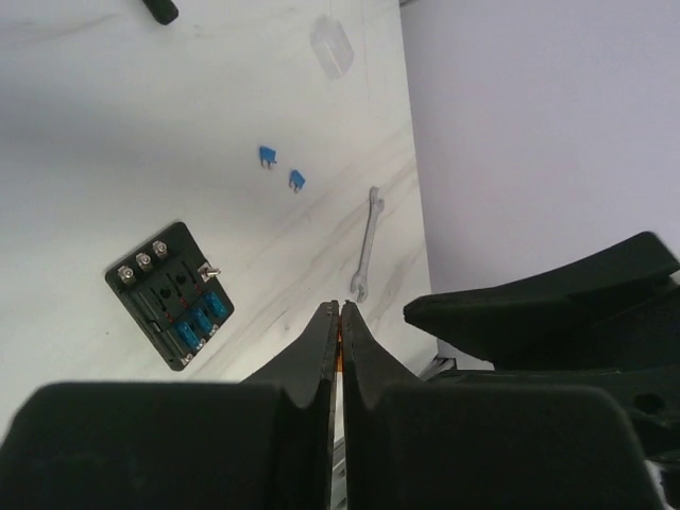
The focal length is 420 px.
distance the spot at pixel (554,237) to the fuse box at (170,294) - 62 centimetres
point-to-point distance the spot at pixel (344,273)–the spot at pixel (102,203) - 29 centimetres
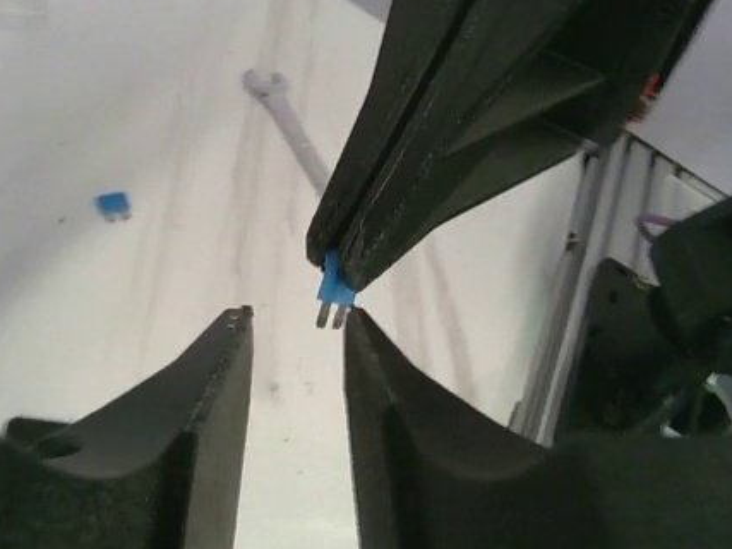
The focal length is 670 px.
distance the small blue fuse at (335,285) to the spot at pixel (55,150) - 32 centimetres
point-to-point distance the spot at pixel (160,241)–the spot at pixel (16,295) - 9 centimetres
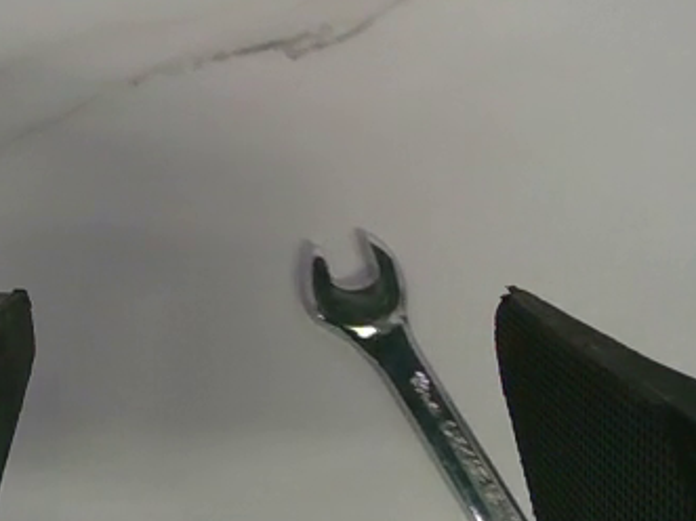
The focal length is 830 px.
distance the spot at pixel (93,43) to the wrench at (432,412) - 14 centimetres
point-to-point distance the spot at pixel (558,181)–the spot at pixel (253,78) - 10 centimetres
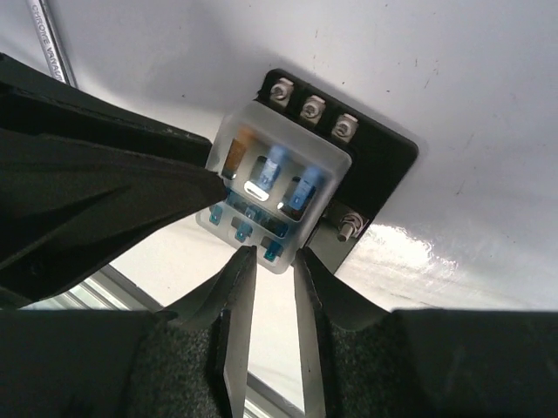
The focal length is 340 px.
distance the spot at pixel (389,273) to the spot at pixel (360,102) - 8 centimetres
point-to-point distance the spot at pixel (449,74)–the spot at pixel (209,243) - 15 centimetres
